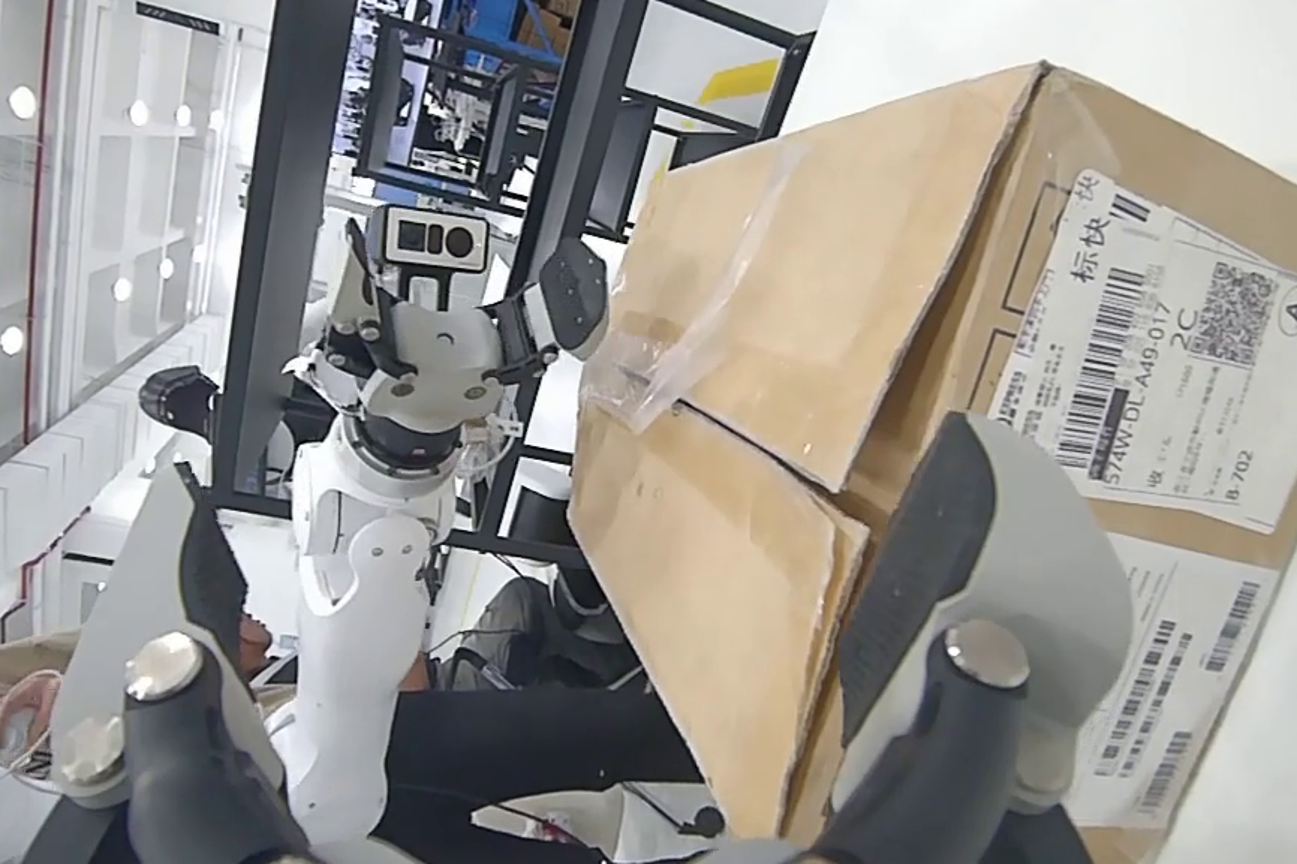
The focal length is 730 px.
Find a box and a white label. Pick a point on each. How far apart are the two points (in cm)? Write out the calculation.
Box: pixel (1026, 249), depth ≈ 19.2 cm
White label: pixel (1173, 370), depth ≈ 21.0 cm
Difference in the image plane ≈ 6.6 cm
Depth difference = 21.0 − 19.2 = 1.8 cm
Straight-line distance = √(difference in the image plane² + depth difference²) = √(6.6² + 1.8²) = 6.8 cm
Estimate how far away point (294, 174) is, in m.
0.83
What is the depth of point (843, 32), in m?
0.59
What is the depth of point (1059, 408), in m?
0.20
